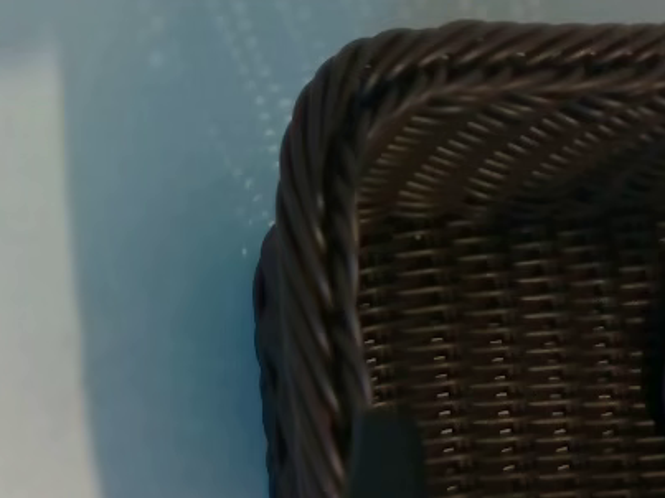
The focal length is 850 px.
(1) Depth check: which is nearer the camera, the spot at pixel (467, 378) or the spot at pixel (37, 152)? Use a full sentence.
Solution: Out of the spot at pixel (467, 378) and the spot at pixel (37, 152), closest to the camera is the spot at pixel (37, 152).
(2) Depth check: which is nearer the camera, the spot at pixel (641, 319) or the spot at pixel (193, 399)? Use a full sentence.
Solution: Out of the spot at pixel (641, 319) and the spot at pixel (193, 399), closest to the camera is the spot at pixel (193, 399).
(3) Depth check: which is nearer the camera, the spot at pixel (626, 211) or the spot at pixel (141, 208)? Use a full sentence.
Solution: Out of the spot at pixel (626, 211) and the spot at pixel (141, 208), closest to the camera is the spot at pixel (141, 208).
